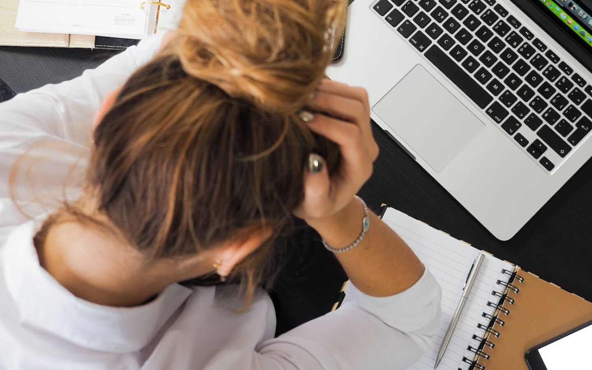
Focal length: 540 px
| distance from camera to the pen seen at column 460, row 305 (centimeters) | 58 |
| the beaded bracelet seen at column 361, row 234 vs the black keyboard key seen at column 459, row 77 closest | beaded bracelet |
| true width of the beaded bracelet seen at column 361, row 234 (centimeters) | 5 |
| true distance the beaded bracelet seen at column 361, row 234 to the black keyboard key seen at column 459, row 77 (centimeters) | 23 |
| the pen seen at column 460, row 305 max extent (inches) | 5 |
